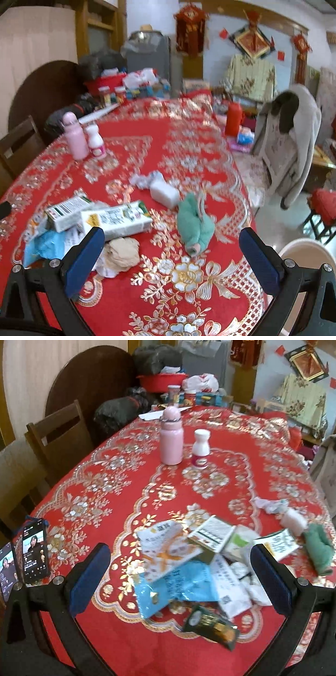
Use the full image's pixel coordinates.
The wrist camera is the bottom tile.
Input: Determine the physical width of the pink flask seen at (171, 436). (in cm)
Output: I'd estimate 6.5 centimetres.
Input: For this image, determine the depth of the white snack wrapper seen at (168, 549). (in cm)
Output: About 21.9 centimetres from the camera.
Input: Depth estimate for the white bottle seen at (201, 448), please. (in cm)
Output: Approximately 43.2 centimetres.
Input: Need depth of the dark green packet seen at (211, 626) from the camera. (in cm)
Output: 17.1 centimetres or so.
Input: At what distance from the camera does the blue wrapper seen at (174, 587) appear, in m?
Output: Approximately 0.212 metres.
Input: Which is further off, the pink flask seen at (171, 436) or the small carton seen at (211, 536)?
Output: It would be the pink flask.
